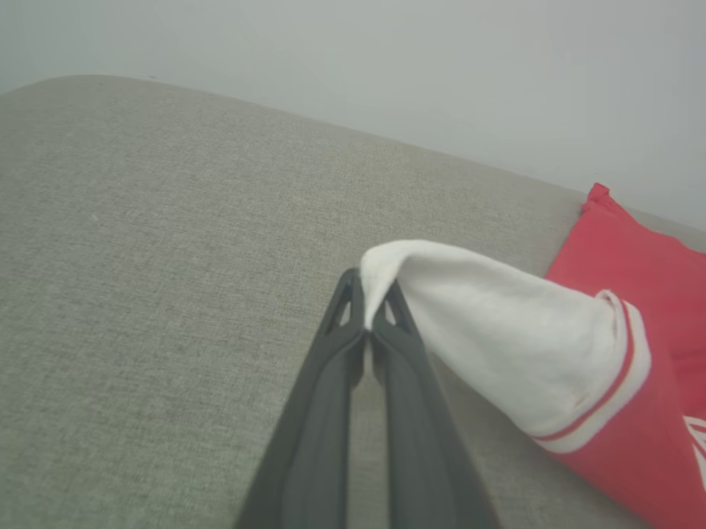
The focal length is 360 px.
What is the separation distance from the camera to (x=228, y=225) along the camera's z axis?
0.237m

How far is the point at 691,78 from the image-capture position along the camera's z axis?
18.50 inches

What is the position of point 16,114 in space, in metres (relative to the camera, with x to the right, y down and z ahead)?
(-0.281, -0.125, 0.304)

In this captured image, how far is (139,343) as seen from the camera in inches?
6.77

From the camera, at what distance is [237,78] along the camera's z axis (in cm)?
55.7

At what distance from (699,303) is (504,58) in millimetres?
400

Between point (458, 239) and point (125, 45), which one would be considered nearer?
point (458, 239)

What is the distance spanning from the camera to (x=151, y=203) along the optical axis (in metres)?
0.239

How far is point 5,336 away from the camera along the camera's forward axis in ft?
0.537

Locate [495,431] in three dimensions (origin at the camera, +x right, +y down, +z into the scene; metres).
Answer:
(0.069, 0.082, 0.174)

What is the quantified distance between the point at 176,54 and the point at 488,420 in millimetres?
635

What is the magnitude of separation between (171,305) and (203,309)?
0.61 inches

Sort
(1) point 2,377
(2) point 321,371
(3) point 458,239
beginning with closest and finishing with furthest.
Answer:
1. (2) point 321,371
2. (1) point 2,377
3. (3) point 458,239

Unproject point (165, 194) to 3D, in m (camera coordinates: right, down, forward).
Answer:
(-0.126, -0.048, 0.249)

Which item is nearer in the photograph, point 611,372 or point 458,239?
point 611,372

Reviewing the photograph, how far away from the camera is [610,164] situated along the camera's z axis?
1.872 ft

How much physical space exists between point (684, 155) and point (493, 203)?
48.0cm

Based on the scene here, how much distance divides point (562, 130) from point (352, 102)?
1.106 ft

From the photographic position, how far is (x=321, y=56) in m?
0.521

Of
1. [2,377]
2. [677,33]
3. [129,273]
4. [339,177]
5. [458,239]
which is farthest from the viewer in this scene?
[677,33]

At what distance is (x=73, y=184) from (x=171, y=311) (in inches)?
5.09

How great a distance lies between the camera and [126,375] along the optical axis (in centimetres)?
16.2

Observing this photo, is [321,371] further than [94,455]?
No
